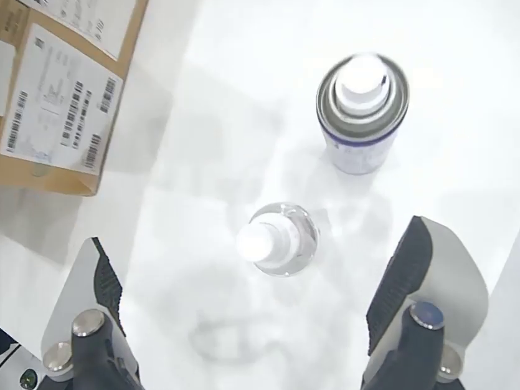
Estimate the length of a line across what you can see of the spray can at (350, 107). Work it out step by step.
Actual span ≈ 4.5 cm
Opposite edges: (317, 93), (398, 129)
Span in pixels = √((398 - 317)² + (129 - 93)²) = 89 px
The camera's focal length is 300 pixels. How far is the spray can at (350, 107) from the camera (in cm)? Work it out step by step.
Depth = focal length × actual span / span in pixels = 300 × 4.5 / 89 = 15.2 cm
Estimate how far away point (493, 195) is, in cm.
20.7
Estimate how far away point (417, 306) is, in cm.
7.5
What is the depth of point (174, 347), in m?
0.284
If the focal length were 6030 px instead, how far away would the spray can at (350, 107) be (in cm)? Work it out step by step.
Depth = focal length × actual span / span in pixels = 6030 × 4.5 / 89 = 304.9 cm
